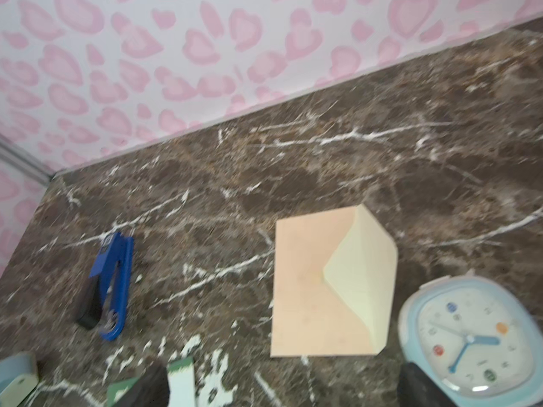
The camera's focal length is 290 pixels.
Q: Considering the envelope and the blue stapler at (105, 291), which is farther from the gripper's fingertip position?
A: blue stapler
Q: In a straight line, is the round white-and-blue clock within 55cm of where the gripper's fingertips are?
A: Yep.
